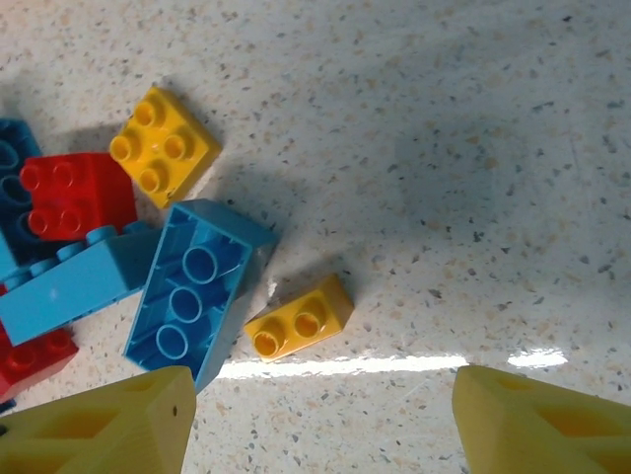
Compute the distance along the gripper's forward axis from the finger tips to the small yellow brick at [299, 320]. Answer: 3.0 cm
